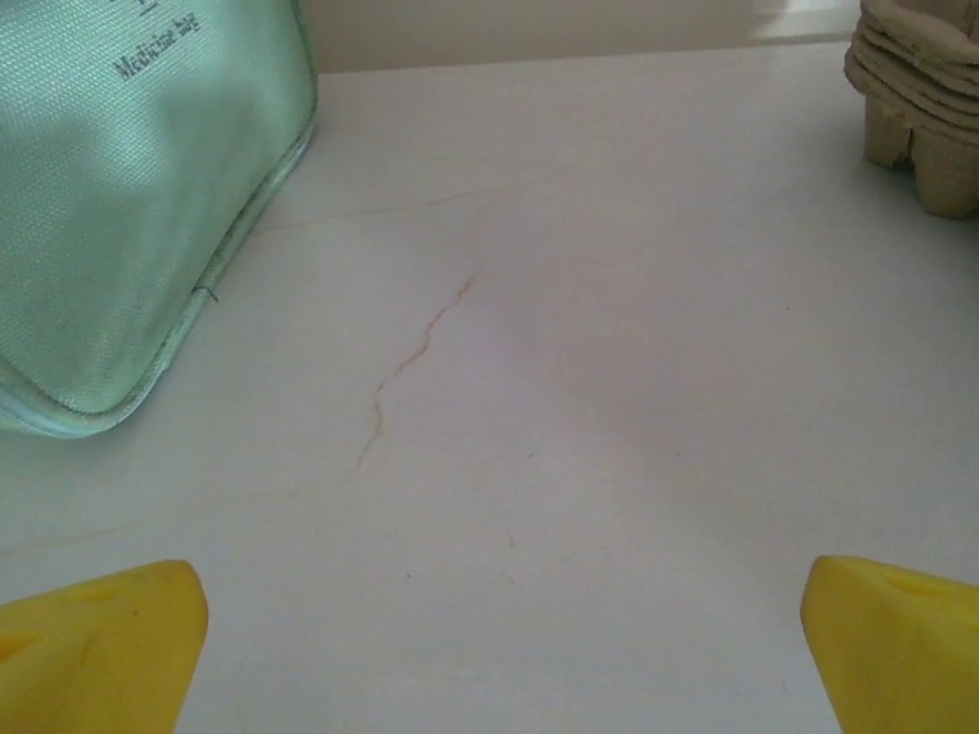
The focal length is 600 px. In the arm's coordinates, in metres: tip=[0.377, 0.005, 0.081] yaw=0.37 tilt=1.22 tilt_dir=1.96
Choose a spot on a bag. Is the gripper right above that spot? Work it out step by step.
Bag: pixel (158, 115)
Going straight down, the gripper lands at: (521, 710)
Error right in the picture ≈ -0.121 m
Error up in the picture ≈ 0.177 m
Picture right, in the arm's axes = (cos(yaw), sin(yaw)) = (cos(0.37), sin(0.37)) = (0.932, 0.362)
Picture up, in the arm's axes = (-sin(yaw), cos(yaw)) = (-0.362, 0.932)
Move = error right × picture right + error up × picture up = -0.121 × (0.932, 0.362) + 0.177 × (-0.362, 0.932) = (-0.177, 0.121) m
New position = tip + move = (0.377, 0.005) + (-0.177, 0.121) = (0.200, 0.126) m
Distance to move = √((-0.177)² + 0.121²) = 0.214 m
Lined up (within 0.02 m)? 0.214 ≥ 0.02, so no
